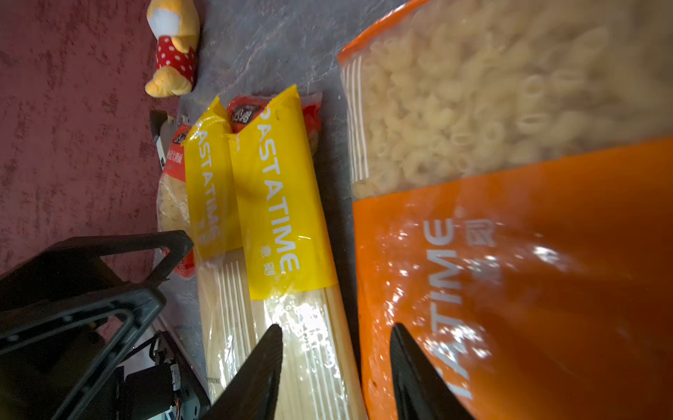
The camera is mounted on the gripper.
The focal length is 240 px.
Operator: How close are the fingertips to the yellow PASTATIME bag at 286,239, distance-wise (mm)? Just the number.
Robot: 98
